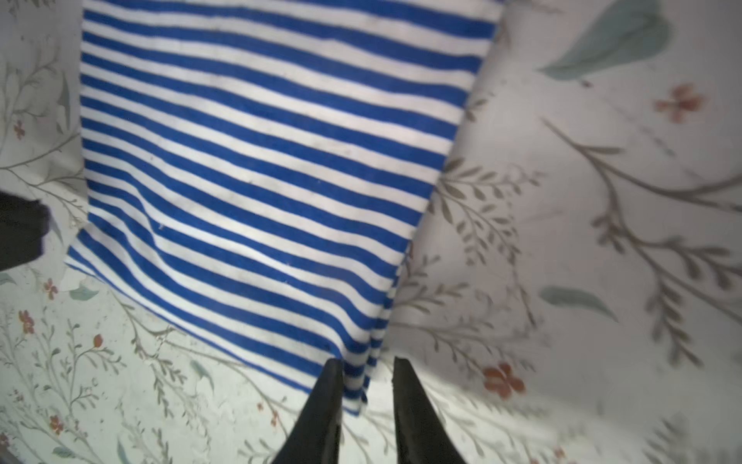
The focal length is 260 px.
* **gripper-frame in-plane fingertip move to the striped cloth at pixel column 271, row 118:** left by 3.4 centimetres, up by 7.8 centimetres
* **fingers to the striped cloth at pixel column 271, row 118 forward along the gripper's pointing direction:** 3.9 centimetres
